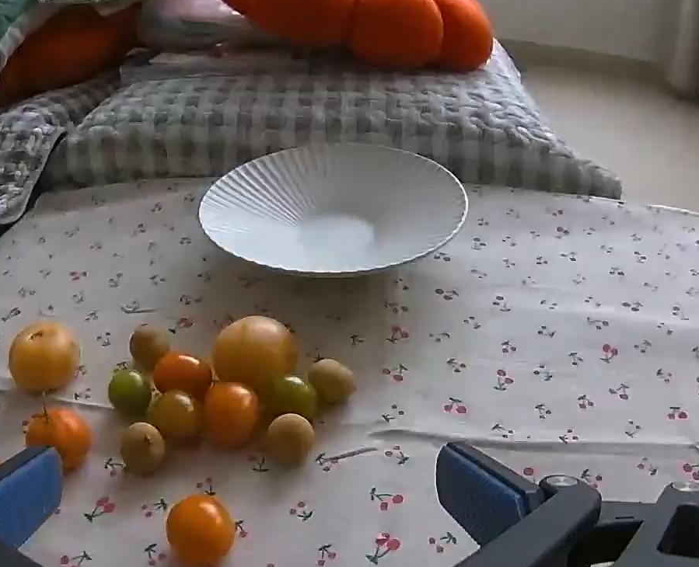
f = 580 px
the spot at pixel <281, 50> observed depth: 29.2 inches
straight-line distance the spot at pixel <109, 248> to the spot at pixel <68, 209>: 4.3 inches
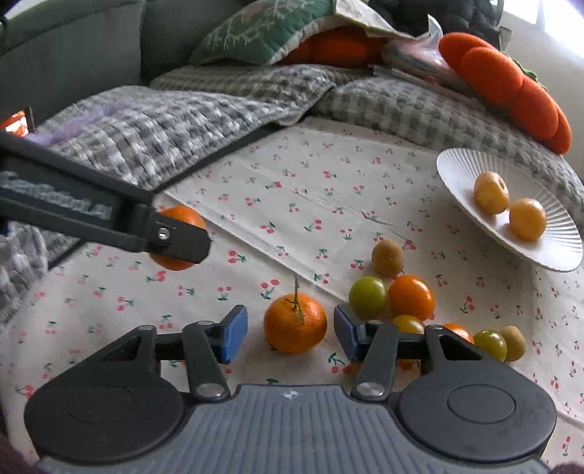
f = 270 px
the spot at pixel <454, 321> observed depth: 6.9 inches
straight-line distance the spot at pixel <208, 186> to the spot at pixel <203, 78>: 16.4 inches
